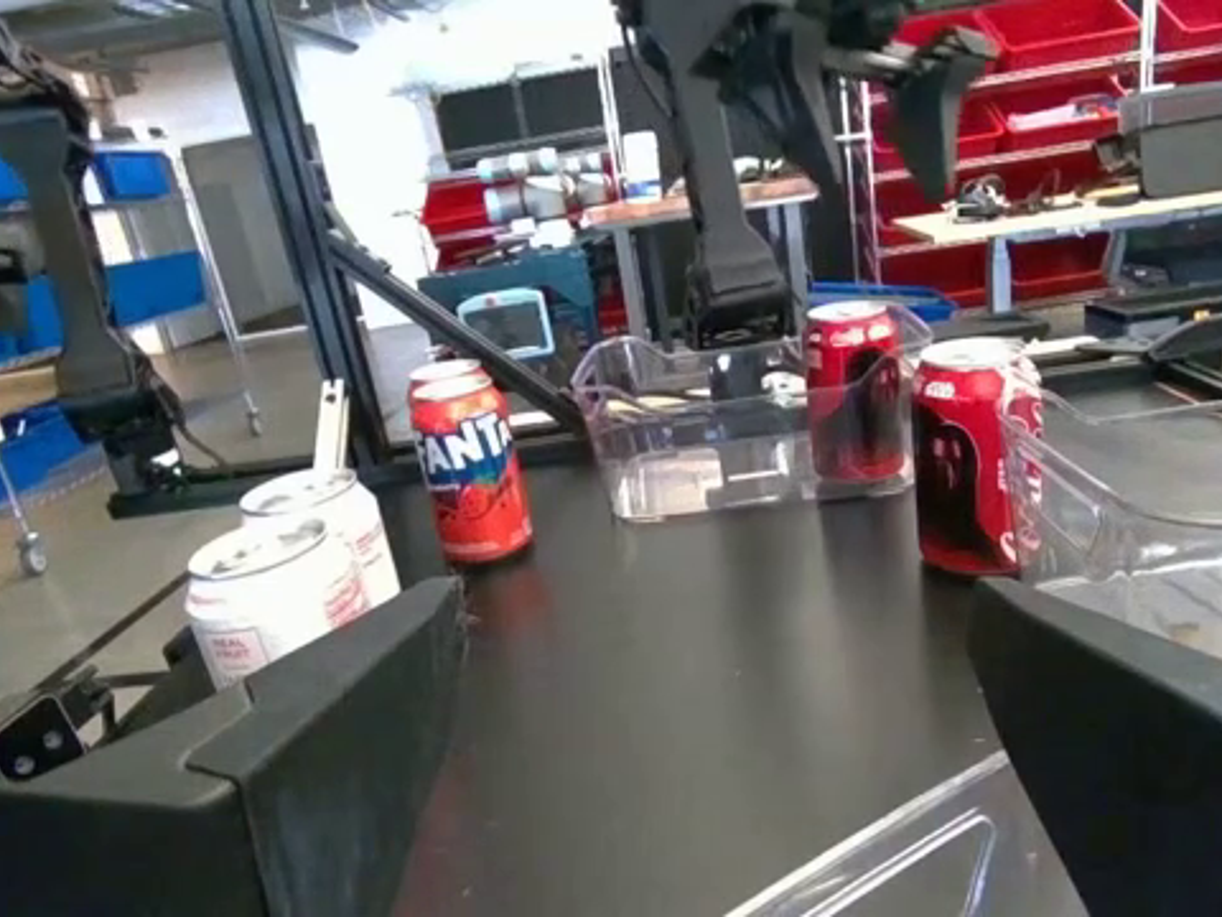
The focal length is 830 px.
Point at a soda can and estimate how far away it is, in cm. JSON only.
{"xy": [273, 589], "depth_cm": 31.5}
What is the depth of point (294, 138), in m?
0.69
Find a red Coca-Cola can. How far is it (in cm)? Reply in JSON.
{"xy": [851, 340], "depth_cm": 53.7}
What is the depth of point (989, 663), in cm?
10.2
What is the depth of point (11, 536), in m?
3.09
